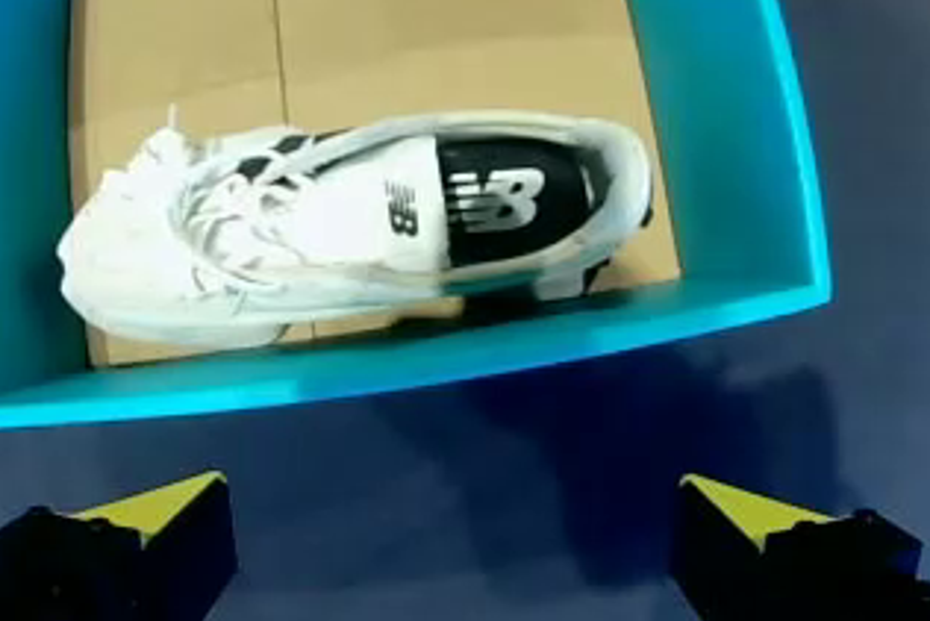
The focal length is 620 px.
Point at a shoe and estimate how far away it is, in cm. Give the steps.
Position in the image: (242, 236)
Endpoints: (349, 130), (358, 312)
Span in pixels = sqrt((358 - 349)**2 + (312 - 130)**2) = 182 px
True span ~ 7.2 cm
Depth = focal length * true span / span in pixels = 620 * 7.2 / 182 = 24.5 cm
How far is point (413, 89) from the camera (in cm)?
34.0
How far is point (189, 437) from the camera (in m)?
0.331
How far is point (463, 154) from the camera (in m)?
0.288
